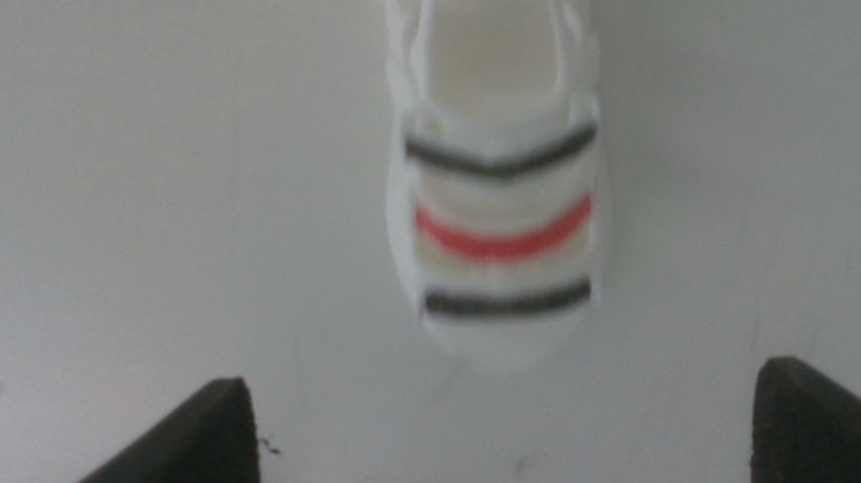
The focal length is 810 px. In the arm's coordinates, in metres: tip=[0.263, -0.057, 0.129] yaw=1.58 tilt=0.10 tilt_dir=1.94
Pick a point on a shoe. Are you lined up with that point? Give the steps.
Shoe: at (498, 184)
Going straight down, the gripper lands at: (476, 262)
Error right in the image: about 0.005 m
Error up in the image: about 0.019 m
Image right, in the arm's axes = (cos(yaw), sin(yaw)) = (cos(1.58), sin(1.58)) = (-0.009, 1.000)
Image up, in the arm's axes = (-sin(yaw), cos(yaw)) = (-1.000, -0.009)
Move = error right * image right + error up * image up = 0.005 * (-0.009, 1.000) + 0.019 * (-1.000, -0.009) = (-0.019, 0.005) m
Goal = tip + move = (0.263, -0.057) + (-0.019, 0.005) = (0.244, -0.052) m
Distance to move = sqrt((-0.019)^2 + 0.005^2) = 0.01965 m
Lined up (within 0.02 m)? 0.01965 < 0.02, so yes
